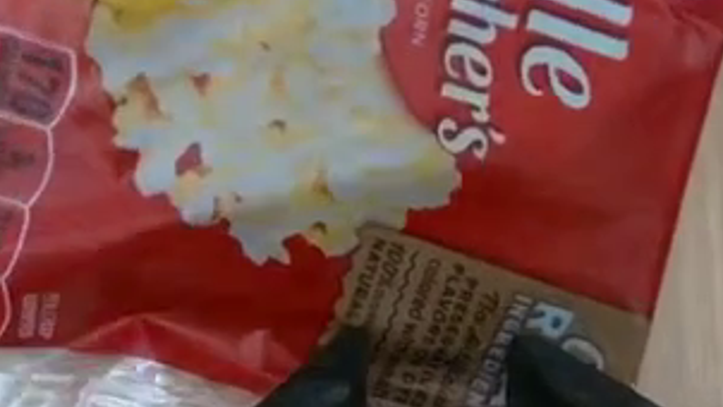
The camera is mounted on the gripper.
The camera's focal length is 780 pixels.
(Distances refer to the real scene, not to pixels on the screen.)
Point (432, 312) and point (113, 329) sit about 4.3 cm from each other.
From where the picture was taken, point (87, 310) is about 10.3 cm away.
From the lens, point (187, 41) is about 10.5 cm away.
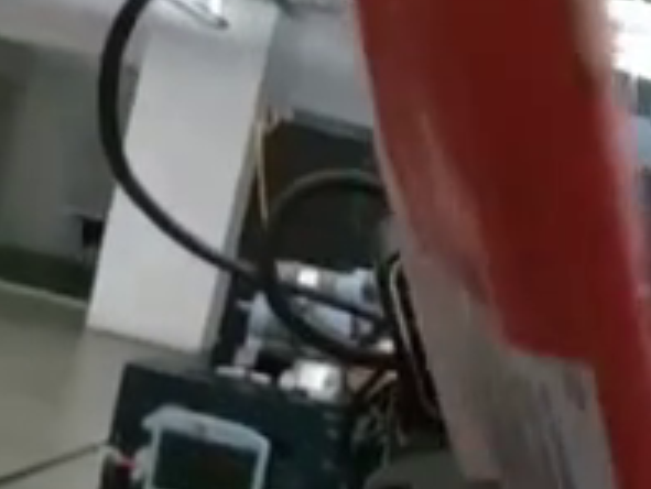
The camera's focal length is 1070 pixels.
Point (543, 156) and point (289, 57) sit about 531.2 cm from each other.
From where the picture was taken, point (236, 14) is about 537.6 cm away.
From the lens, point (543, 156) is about 6.6 cm away.
